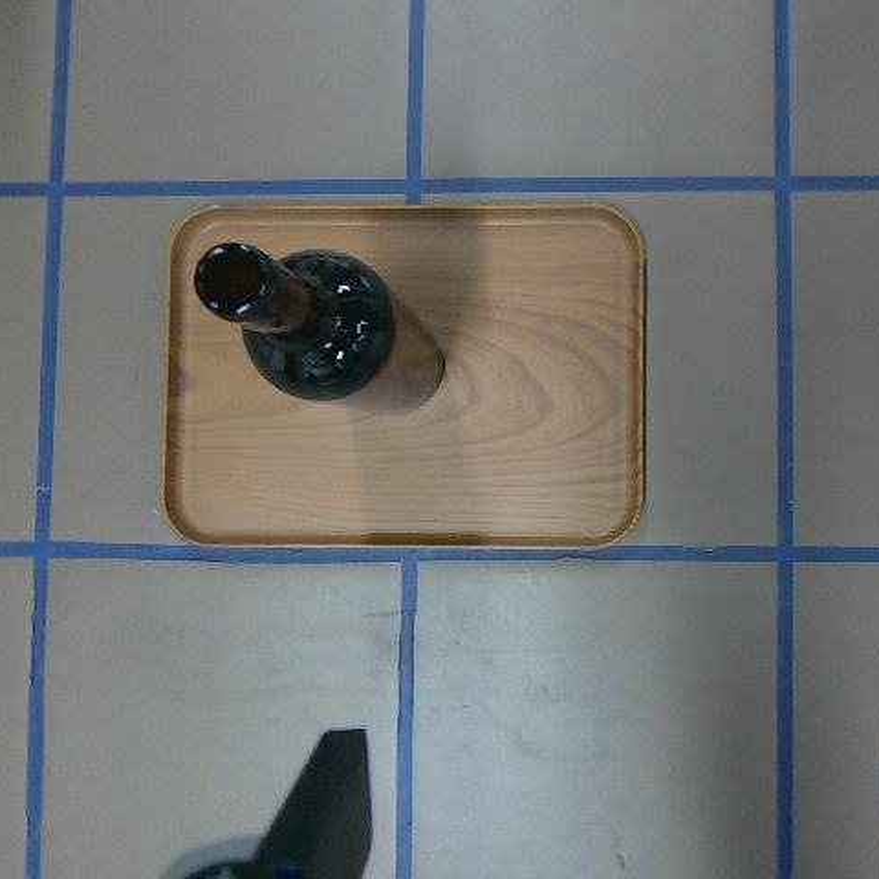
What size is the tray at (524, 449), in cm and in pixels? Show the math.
True size ~ 31.1 cm
Edges: (169, 376), (643, 376)
Apparent size = 643 - 169 = 474 px
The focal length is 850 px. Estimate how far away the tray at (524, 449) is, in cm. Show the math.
Distance from the camera = focal length * true size / apparent size = 850 * 31.1 / 474 = 55.8 cm
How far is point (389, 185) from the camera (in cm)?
56.0
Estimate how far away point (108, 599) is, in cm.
55.4
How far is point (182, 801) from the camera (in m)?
0.55
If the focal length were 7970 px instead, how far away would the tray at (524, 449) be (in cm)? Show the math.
Distance from the camera = focal length * true size / apparent size = 7970 * 31.1 / 474 = 522.9 cm
